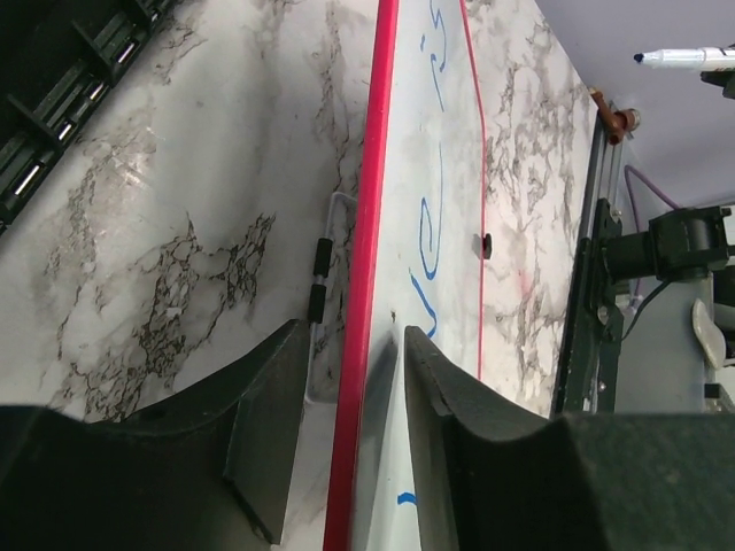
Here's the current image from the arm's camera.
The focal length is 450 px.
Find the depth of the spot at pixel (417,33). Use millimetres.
about 181 mm
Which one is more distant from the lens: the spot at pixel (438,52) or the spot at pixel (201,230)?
the spot at pixel (201,230)
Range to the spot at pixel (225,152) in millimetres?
about 284 mm
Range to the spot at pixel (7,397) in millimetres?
about 197 mm
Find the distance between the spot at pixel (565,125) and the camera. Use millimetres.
about 642 mm
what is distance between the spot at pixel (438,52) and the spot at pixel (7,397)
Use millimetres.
about 254 mm
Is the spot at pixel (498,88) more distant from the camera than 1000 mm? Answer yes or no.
no
